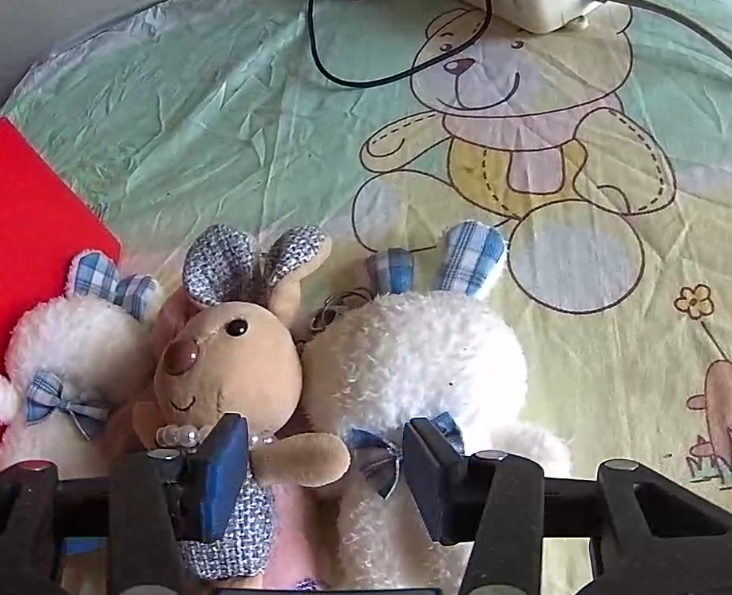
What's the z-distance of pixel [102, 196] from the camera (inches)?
Maybe 15.9 in.
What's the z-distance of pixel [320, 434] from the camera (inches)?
Looks like 7.3 in.
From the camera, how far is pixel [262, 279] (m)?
Around 0.226 m.
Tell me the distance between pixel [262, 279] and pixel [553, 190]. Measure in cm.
About 15.2 cm, straight-line.
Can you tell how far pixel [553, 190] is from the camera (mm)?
It's about 283 mm away.
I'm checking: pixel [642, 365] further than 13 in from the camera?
No.
